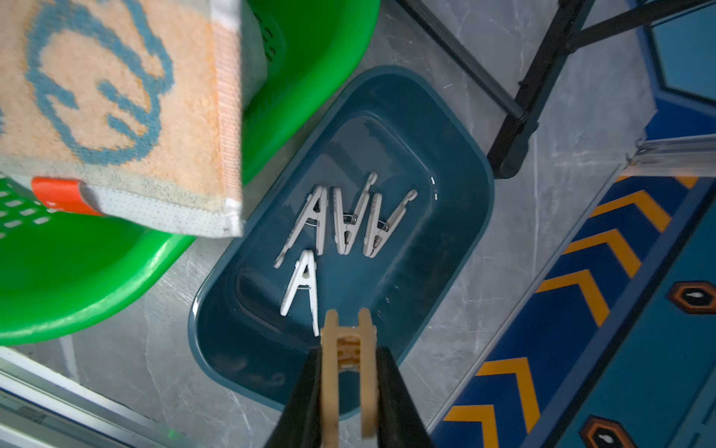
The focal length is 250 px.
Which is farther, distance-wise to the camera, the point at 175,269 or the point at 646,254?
the point at 646,254

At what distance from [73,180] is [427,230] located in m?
0.260

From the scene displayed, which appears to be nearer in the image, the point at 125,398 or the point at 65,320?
the point at 65,320

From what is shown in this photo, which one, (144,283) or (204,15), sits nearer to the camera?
(204,15)

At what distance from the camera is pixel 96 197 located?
10.8 cm

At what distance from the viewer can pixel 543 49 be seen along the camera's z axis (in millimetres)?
296

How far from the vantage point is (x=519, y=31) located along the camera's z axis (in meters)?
0.288

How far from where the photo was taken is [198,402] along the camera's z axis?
23.1 cm

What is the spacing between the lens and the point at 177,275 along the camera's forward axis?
209 millimetres

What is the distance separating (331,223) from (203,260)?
113mm

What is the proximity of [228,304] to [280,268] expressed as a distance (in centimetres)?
5.1

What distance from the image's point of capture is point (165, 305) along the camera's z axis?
0.687 ft

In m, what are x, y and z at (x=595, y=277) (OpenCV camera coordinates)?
(0.382, 0.085, 0.390)

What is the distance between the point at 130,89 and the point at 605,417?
0.504m

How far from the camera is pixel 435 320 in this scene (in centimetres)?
31.0

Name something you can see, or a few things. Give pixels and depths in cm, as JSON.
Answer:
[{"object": "dark blue tray", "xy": [445, 155], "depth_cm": 23.5}, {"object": "held clothespin", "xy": [329, 388], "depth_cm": 7.1}]

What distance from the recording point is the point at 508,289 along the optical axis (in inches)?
13.67

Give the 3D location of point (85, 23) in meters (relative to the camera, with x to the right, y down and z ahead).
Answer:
(-0.093, -0.064, 0.087)
